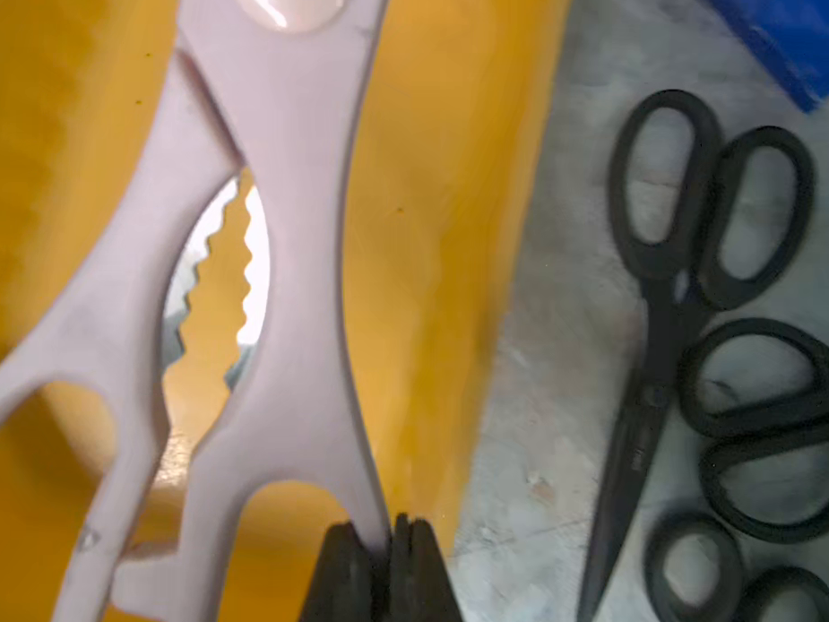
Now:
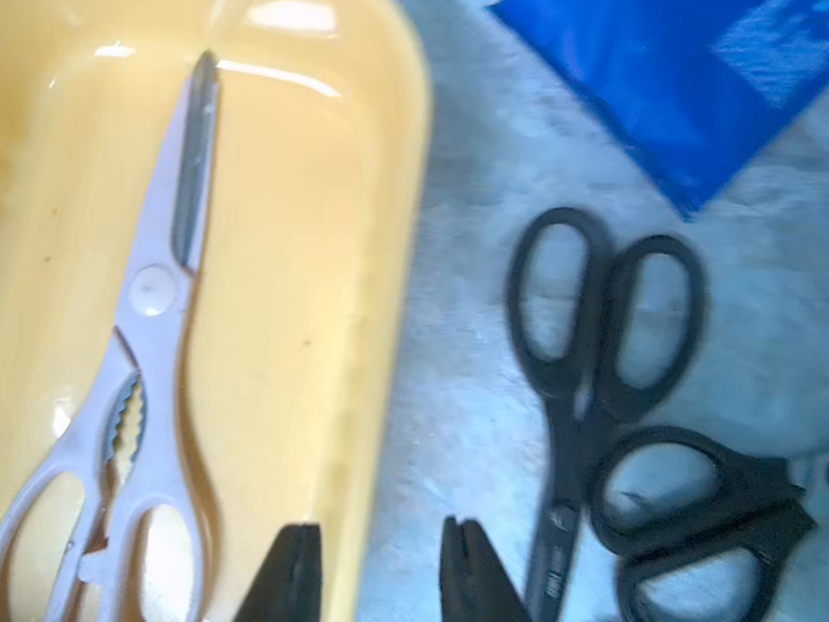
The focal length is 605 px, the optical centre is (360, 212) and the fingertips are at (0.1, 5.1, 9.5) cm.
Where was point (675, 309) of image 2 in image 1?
[780, 205]
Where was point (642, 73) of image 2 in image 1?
out of view
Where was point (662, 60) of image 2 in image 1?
out of view
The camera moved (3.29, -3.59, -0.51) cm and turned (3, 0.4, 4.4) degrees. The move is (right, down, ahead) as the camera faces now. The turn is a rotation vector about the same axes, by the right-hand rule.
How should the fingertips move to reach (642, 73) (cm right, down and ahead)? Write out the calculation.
Match in image 1: out of view, so can't triangulate
Depth by eye ≈ 21.8 cm
Right of the camera ≈ 10.1 cm
Down from the camera ≈ -4.7 cm
From the fingertips = (right, down, depth) − fingertips = (10.1, -4.7, 21.8) − (0.1, 5.1, 9.5) = (10.0, -9.8, 12.3) cm
Is that point where the fingertips would close? no
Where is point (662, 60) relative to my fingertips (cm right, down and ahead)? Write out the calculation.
Match in image 1: out of view, so can't triangulate
Depth by eye ≈ 21.7 cm
Right of the camera ≈ 10.8 cm
Down from the camera ≈ -5.1 cm
From the fingertips = (right, down, depth) − fingertips = (10.8, -5.1, 21.7) − (0.1, 5.1, 9.5) = (10.7, -10.2, 12.2) cm
Is that point where the fingertips would close? no
